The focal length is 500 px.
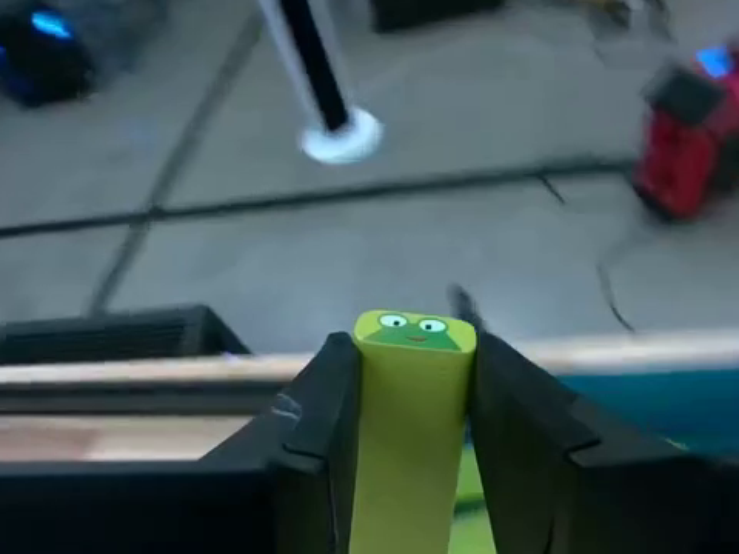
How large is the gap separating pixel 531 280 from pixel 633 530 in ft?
4.457

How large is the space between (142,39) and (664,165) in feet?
9.500

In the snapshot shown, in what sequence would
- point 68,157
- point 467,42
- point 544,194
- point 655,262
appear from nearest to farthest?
1. point 655,262
2. point 544,194
3. point 467,42
4. point 68,157

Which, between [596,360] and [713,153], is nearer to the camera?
[596,360]

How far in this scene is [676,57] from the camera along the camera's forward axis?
1.786m

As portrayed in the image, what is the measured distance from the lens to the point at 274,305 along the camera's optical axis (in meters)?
1.544

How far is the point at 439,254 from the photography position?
4.899 feet

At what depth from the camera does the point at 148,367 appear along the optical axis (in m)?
0.376

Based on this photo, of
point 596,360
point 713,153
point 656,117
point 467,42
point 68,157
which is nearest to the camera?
point 596,360

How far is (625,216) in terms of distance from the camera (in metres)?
1.393

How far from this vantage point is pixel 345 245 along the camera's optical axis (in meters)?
1.624

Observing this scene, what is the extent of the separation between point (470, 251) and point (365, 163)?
620mm

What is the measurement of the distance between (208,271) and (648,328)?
134.3 centimetres

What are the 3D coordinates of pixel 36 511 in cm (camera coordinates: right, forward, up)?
(-2.3, 3.4, -1.6)

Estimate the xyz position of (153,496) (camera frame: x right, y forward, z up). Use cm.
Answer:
(-1.5, 3.4, -1.5)

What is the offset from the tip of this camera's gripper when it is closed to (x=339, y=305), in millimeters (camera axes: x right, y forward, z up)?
(-99, 1364, -65)

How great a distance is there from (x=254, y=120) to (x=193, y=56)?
102.1cm

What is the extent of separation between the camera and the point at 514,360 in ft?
0.294

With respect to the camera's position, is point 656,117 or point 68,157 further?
point 68,157

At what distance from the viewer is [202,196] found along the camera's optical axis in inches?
79.84

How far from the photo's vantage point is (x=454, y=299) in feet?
4.504

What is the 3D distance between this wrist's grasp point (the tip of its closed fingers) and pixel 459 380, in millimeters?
14

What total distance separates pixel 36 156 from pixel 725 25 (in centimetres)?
326.9

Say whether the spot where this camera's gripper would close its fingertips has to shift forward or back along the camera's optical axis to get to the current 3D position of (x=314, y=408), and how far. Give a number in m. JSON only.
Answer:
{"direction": "back", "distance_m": 0.038}

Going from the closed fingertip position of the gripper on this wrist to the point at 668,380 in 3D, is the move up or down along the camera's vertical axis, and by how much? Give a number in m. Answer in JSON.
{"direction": "down", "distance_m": 0.027}

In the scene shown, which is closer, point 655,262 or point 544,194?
point 655,262

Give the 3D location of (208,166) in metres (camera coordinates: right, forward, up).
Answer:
(-0.691, 2.154, 0.474)
